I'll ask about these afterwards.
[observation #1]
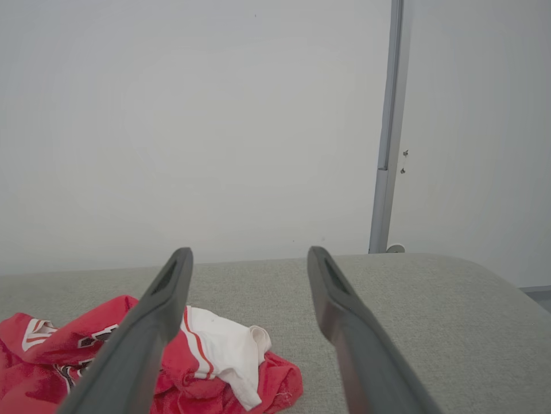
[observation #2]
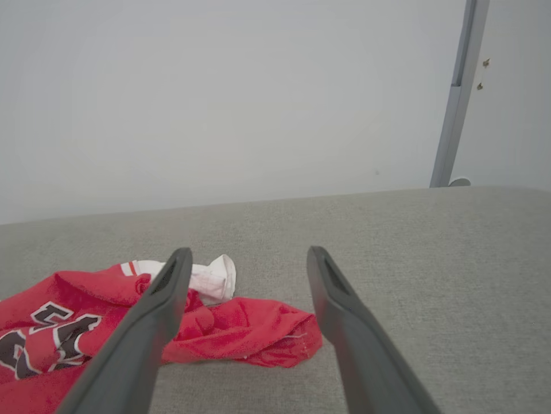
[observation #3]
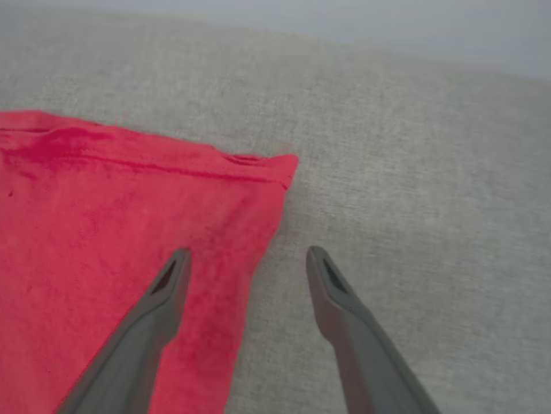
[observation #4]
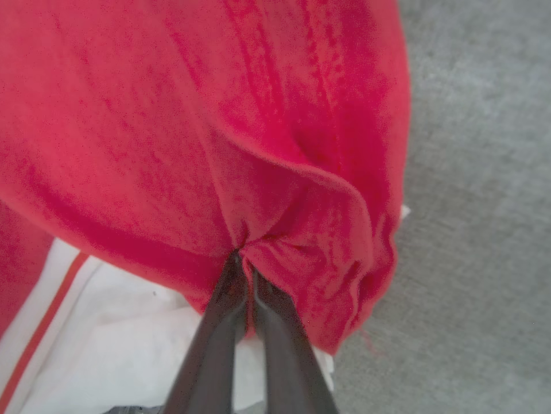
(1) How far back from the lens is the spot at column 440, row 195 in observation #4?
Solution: The camera depth at the spot at column 440, row 195 in observation #4 is 6.7cm.
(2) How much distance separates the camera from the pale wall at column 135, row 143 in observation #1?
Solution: From where the picture was taken, the pale wall at column 135, row 143 in observation #1 is about 51.5cm away.
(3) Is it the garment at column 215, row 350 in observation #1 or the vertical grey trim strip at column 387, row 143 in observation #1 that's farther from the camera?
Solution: As for the garment at column 215, row 350 in observation #1 and the vertical grey trim strip at column 387, row 143 in observation #1, the farther away is the vertical grey trim strip.
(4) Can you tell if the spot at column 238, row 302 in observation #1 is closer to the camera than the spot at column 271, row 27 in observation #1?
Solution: Yes.
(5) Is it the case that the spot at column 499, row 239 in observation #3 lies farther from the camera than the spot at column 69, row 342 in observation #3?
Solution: Yes.
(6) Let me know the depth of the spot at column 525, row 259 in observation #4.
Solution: From where the picture was taken, the spot at column 525, row 259 in observation #4 is about 6.9cm away.
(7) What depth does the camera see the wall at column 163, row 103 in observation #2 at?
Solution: Judging by eye, the wall at column 163, row 103 in observation #2 is 48.5cm from the camera.
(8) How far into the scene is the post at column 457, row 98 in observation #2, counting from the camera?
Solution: The depth of the post at column 457, row 98 in observation #2 is 54.5cm.
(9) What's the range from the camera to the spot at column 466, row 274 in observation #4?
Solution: From the lens, the spot at column 466, row 274 in observation #4 is about 7.2cm away.
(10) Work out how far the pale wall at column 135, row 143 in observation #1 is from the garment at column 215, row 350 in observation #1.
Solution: As the crow flies, the pale wall at column 135, row 143 in observation #1 to the garment at column 215, row 350 in observation #1 is 43.1cm.
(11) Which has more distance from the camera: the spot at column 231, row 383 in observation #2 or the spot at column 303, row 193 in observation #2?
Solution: Of the spot at column 303, row 193 in observation #2 and the spot at column 231, row 383 in observation #2, the one farther from the camera is the spot at column 303, row 193 in observation #2.
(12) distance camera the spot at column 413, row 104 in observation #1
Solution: The estimated depth of the spot at column 413, row 104 in observation #1 from the camera is 60.6cm.
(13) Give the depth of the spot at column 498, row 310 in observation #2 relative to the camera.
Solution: The depth of the spot at column 498, row 310 in observation #2 is 23.8cm.
